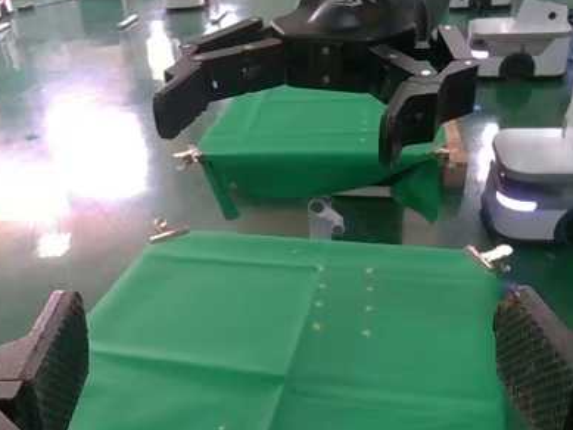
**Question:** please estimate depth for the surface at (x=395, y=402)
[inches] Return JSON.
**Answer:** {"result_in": 31.7}

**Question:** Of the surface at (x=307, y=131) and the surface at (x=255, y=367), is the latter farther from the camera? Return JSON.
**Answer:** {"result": false}

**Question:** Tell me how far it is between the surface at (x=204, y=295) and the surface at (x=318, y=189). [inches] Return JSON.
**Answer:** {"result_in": 32.1}

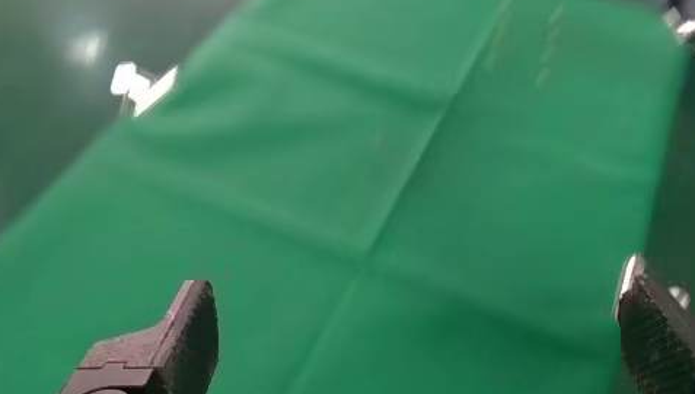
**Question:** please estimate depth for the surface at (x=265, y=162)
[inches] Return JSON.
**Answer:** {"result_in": 28.5}

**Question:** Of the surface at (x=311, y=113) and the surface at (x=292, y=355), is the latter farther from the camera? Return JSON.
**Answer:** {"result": false}

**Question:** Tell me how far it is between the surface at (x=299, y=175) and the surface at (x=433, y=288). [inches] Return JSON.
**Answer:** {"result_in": 8.0}

